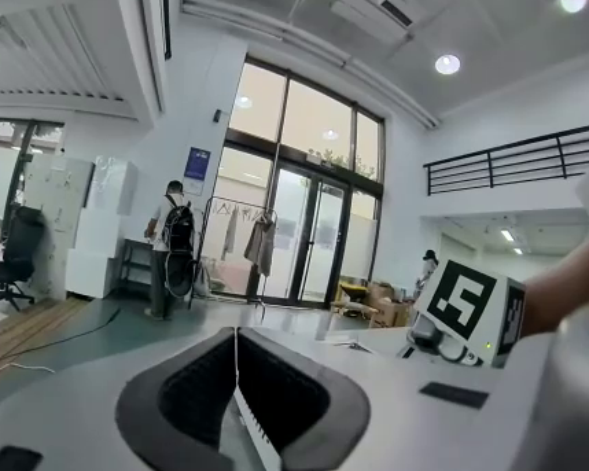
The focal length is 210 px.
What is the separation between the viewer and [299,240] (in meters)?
3.59

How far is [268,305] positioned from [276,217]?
1.44 metres

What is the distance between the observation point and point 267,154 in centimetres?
321.3

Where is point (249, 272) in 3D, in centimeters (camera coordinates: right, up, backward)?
(-69.4, -59.1, -319.1)

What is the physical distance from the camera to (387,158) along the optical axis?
441.9cm

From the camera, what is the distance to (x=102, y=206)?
1624 millimetres

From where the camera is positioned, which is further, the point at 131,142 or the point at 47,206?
the point at 131,142

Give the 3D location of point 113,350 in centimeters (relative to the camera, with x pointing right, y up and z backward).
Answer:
(-121.3, -86.2, -99.6)

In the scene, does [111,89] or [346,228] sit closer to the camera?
[111,89]

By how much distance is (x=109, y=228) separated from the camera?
5.273 feet

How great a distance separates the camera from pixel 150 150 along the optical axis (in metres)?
2.14

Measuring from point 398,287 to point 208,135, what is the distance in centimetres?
447.8

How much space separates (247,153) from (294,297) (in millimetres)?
2534

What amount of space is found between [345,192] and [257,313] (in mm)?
2694

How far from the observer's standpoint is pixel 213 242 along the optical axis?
284.3 centimetres

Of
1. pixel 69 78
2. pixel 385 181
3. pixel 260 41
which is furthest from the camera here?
pixel 385 181

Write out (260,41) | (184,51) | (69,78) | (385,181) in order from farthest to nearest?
(385,181) > (260,41) > (184,51) > (69,78)

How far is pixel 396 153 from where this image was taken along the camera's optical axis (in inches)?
169.20

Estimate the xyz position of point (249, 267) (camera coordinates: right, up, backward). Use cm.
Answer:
(-69.3, -50.1, -318.2)

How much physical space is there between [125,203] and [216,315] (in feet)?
5.83

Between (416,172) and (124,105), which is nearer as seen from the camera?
(124,105)

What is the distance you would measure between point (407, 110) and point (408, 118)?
0.27 metres

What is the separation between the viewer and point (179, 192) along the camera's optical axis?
185.5 centimetres
